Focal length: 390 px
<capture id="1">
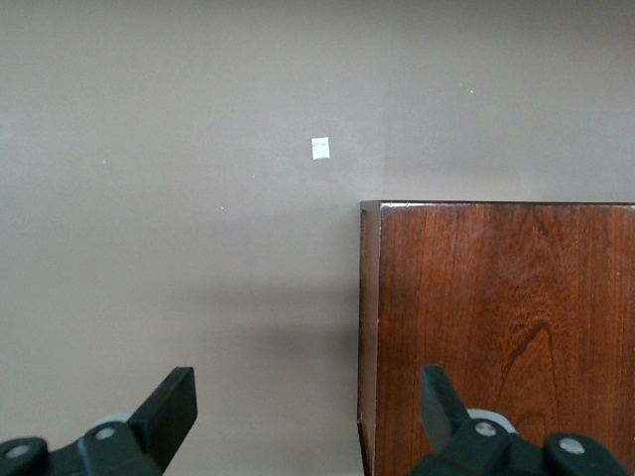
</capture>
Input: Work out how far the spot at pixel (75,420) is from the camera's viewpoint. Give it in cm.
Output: 58.6 cm.
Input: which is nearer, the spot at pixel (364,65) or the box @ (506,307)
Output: The box @ (506,307).
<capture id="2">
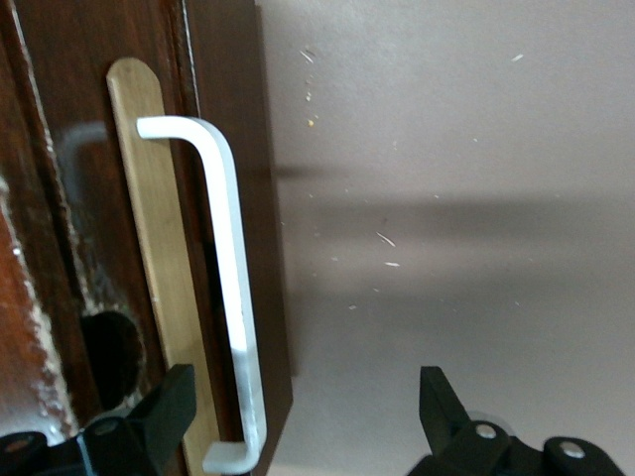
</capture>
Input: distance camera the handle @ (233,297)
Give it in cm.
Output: 15.8 cm.
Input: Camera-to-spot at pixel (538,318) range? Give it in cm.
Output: 29.4 cm.
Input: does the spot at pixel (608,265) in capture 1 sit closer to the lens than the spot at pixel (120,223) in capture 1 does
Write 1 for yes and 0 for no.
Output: 1
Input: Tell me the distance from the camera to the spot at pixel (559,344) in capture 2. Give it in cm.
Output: 29.8 cm.
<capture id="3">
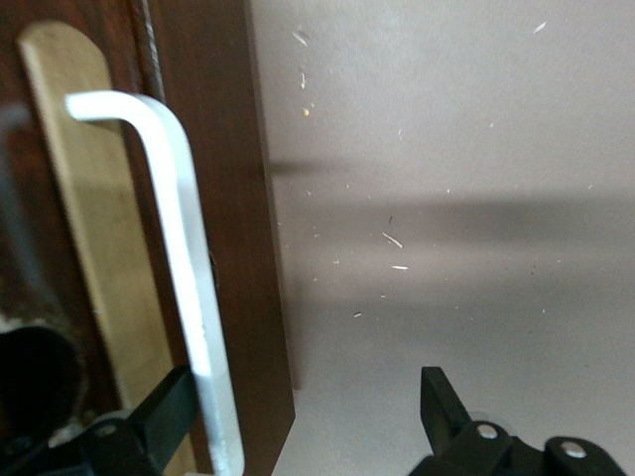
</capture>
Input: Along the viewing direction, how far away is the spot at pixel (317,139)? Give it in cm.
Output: 25.7 cm.
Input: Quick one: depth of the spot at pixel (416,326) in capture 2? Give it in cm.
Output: 31.4 cm.
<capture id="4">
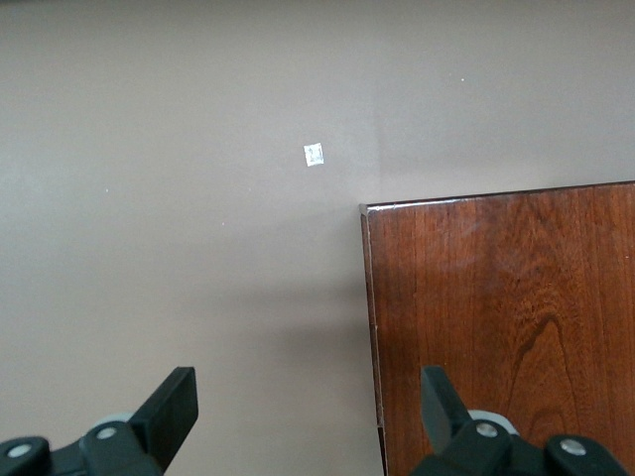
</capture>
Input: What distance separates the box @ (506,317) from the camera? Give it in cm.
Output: 34.4 cm.
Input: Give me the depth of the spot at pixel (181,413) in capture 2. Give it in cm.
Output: 13.8 cm.
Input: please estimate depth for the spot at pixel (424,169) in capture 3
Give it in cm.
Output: 24.7 cm.
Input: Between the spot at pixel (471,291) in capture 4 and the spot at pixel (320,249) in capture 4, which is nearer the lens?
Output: The spot at pixel (471,291) in capture 4.
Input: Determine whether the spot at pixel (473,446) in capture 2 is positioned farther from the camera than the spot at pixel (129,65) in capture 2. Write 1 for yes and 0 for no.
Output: 0
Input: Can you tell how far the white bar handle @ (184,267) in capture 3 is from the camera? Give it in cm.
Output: 12.8 cm.
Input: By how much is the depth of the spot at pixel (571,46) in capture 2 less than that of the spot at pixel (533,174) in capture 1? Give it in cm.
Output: 31.3 cm.
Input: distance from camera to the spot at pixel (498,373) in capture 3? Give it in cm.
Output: 27.7 cm.
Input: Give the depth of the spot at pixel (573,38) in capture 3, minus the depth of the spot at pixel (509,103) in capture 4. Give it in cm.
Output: -31.5 cm.
